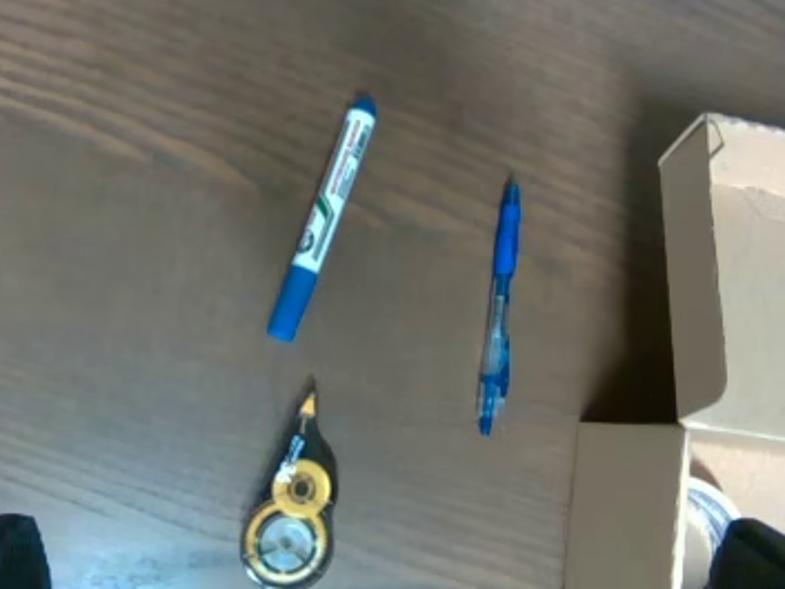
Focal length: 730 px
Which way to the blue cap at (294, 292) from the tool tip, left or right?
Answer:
left
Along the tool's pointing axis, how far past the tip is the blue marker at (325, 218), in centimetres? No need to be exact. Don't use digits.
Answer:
twenty-nine centimetres
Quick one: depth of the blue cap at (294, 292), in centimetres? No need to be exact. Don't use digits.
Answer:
thirty-eight centimetres
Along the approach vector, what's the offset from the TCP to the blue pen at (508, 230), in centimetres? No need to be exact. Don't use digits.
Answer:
thirty-two centimetres
